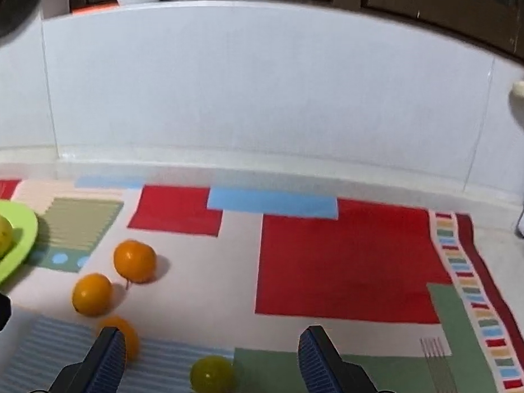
> If this photo were mirrored left to right, would the orange fruit at pixel (134, 258) end up on the left half?
(A) yes
(B) no
B
> If the orange fruit at pixel (134, 258) were slid sideways to the nearer side edge of the photo, which edge would it reach, left or right?
(A) right
(B) left
B
